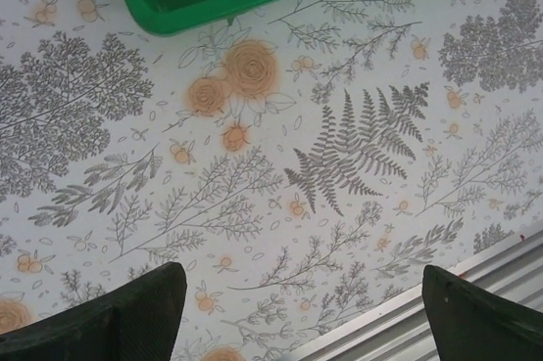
Q: After a vertical flip of this frame, where would the ribbed aluminium rail near (539, 272) appear: left or right?
A: right
Q: If I push the ribbed aluminium rail near (539, 272) from its left side, will it move toward the centre or away from the centre of the photo?
A: away from the centre
